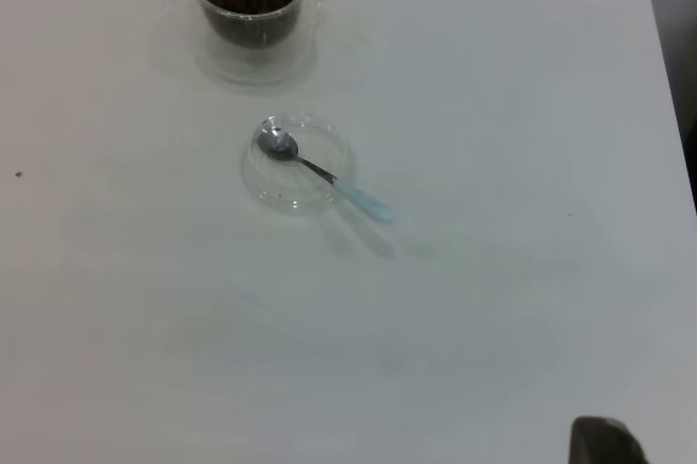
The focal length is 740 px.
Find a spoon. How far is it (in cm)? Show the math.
Pixel: (275, 142)
Opposite edges: (262, 133), (385, 222)
Size in the image = sqrt((385 - 262)^2 + (222 - 133)^2) = 152 px
Actual size ≈ 12.4 cm
Distance = focal length * actual size / size in the image = 740 * 12.4 / 152 = 60.4 cm
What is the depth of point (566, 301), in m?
0.529
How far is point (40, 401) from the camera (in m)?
0.465
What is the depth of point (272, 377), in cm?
48.3
